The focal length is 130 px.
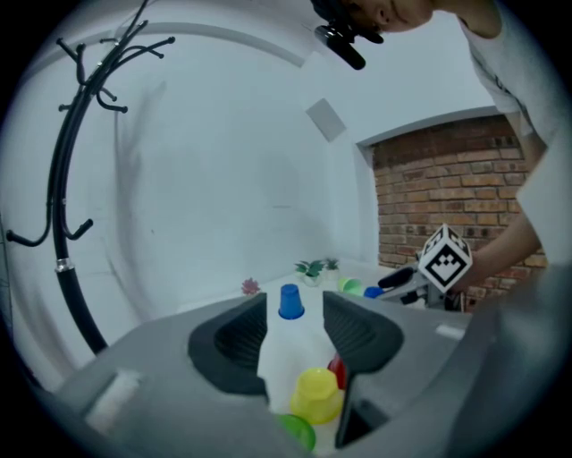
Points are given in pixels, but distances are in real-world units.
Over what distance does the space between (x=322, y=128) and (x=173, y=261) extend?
0.95 meters

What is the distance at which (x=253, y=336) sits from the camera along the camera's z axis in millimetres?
83

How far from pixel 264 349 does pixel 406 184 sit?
0.90 metres

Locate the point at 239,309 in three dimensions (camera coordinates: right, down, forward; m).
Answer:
(-0.034, 0.054, 0.077)

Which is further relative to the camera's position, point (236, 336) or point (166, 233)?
point (166, 233)

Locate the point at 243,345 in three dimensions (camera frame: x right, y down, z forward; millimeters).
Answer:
(-32, 80, 71)

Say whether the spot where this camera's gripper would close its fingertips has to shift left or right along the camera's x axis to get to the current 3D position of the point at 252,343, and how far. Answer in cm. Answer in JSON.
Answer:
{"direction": "left", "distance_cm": 3.6}

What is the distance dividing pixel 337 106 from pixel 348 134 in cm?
17.6

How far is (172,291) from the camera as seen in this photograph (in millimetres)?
335

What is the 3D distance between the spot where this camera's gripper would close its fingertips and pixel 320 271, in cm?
41.4

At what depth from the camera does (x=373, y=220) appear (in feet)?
2.38

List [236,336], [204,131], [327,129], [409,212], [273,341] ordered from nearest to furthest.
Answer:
[236,336]
[273,341]
[204,131]
[409,212]
[327,129]

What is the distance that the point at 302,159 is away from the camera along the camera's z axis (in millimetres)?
625

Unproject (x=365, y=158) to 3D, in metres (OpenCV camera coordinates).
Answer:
(0.441, -0.406, 0.692)

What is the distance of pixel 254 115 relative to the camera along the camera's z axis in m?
0.48

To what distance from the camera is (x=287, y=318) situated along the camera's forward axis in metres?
0.31

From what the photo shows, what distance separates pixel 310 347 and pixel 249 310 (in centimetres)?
24.6

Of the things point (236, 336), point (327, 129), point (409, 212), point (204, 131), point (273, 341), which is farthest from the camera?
point (327, 129)

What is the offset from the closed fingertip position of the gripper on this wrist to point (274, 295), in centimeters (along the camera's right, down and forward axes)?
(-6.1, 17.7, 31.3)

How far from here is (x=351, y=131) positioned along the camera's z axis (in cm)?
61.6

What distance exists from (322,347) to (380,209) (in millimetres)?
772

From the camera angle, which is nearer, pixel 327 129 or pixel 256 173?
pixel 256 173

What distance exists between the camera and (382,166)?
26.24 inches

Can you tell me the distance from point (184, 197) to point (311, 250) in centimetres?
57.7

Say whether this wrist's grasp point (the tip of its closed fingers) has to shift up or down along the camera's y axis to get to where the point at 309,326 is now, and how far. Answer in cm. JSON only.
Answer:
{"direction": "down", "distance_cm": 18.7}

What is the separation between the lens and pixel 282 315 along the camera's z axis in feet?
1.04

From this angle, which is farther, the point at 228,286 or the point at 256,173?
the point at 256,173
